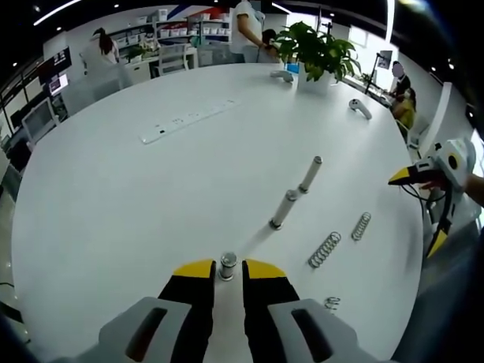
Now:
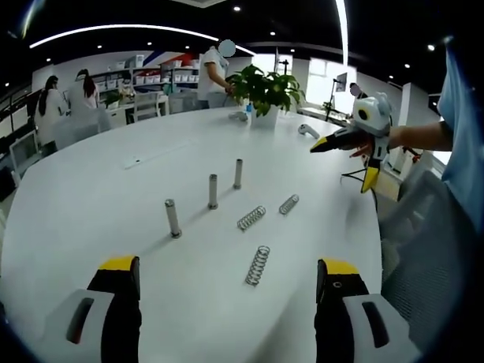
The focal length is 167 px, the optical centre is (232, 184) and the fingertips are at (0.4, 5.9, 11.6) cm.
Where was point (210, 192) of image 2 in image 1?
[276, 211]
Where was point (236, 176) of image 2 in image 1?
[307, 178]
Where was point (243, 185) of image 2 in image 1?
[309, 186]
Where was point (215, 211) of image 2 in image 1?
[279, 233]
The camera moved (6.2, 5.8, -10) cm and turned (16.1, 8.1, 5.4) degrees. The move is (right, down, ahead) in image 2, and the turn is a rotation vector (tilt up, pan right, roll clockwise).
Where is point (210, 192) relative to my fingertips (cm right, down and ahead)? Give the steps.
Match in image 1: (276, 211)
Lens distortion: small
Without the rotation = (276, 211) rotated by (-16.1, -8.1, -5.4) degrees = (259, 258)
Parallax in y = 258 - 192 = 66 px
Pixels from centre = 258 - 184 = 74 px
Depth = (focal length * move down - pixels from centre * move ahead) / parallax = (167 * 5.8 - 74 * (-10)) / 66 = (968.6 - (-740)) / 66 = 1708.6 / 66 = 25.9 cm
Right of the camera ~ -3.4 cm
Down from the camera ~ 1.4 cm
From the fingertips = (right, down, depth) - fingertips = (-3.4, 1.4, 25.9) - (0.4, 5.9, 11.6) = (-3.8, -4.5, 14.3) cm
Between the fingers? no
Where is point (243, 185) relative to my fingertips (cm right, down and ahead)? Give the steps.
Match in image 1: (309, 186)
Lens distortion: too large to triangulate
Estimated depth ~ 33.6 cm
Right of the camera ~ 2.3 cm
Down from the camera ~ 0.4 cm
From the fingertips = (right, down, depth) - fingertips = (2.3, 0.4, 33.6) - (0.4, 5.9, 11.6) = (1.9, -5.5, 22.0) cm
Between the fingers? no
